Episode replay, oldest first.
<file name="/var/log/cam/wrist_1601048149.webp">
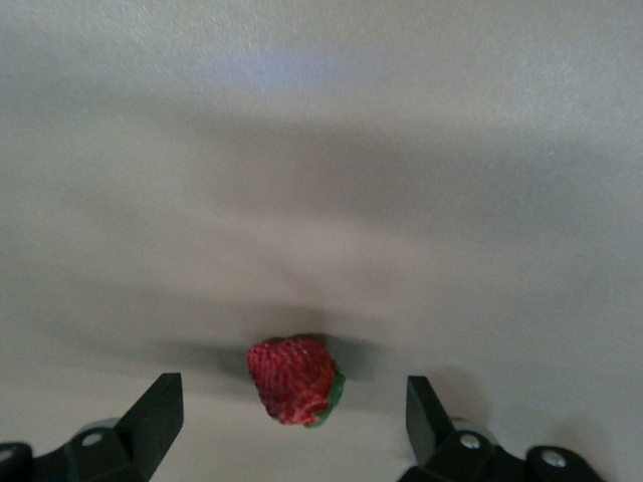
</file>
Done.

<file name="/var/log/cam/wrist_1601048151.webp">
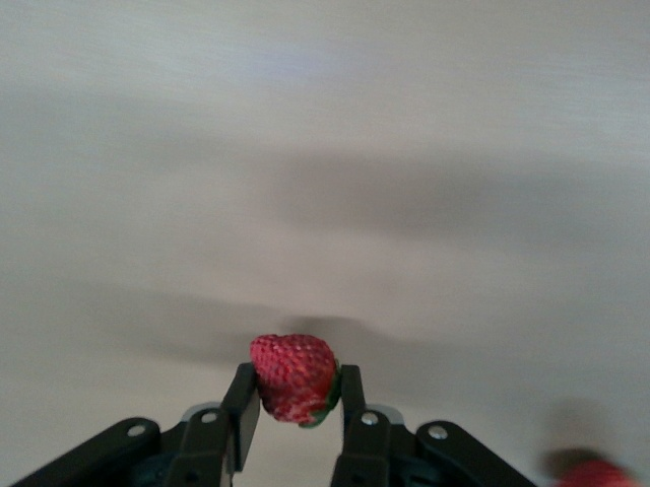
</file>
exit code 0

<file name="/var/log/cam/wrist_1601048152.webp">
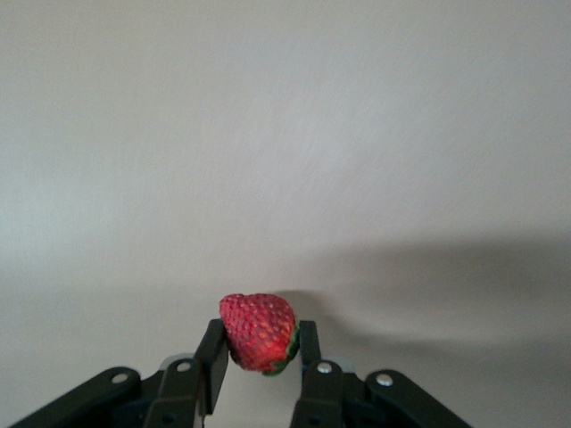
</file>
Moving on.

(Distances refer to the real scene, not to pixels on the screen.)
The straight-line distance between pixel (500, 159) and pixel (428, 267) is 0.056m.
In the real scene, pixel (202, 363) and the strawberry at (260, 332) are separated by 0.026m, point to point.
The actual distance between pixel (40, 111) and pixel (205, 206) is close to 0.136m.
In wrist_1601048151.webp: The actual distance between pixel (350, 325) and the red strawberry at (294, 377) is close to 0.043m.
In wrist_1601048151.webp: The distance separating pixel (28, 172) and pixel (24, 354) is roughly 0.090m.
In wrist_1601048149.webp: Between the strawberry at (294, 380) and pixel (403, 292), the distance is 0.053m.
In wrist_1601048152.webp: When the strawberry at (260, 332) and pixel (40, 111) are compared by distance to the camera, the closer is the strawberry at (260, 332).
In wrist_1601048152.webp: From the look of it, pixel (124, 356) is 0.214m from the camera.
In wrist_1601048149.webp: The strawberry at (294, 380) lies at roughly 0.141m from the camera.
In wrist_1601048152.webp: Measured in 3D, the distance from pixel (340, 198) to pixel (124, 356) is 0.166m.
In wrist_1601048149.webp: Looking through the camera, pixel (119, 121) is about 0.127m away.
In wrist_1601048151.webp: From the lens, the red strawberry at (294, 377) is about 0.141m away.
